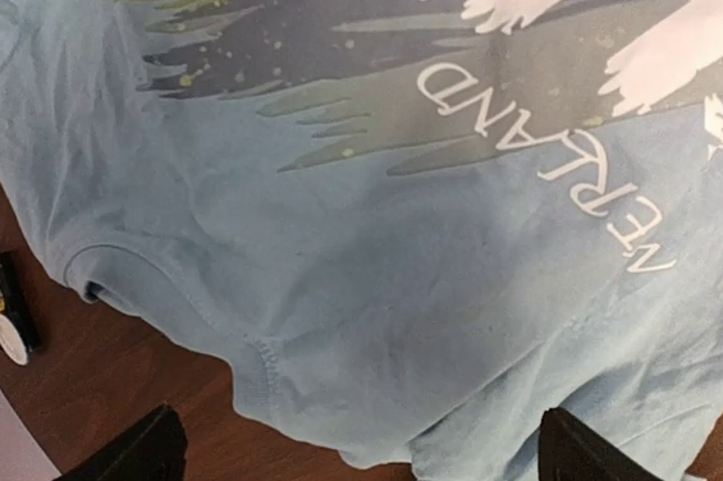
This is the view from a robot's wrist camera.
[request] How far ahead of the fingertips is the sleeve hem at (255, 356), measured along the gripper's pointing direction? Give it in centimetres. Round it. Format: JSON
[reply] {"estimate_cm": 5}
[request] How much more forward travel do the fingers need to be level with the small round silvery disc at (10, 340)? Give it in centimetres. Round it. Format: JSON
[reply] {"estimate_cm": 11}
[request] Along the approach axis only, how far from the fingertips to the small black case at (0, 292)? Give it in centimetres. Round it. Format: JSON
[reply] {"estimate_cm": 12}
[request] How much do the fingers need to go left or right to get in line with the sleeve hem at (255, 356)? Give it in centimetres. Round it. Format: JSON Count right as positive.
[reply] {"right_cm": -4}
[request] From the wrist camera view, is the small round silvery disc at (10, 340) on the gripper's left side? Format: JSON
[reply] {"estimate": true}
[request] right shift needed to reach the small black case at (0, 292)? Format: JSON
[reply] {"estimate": false}
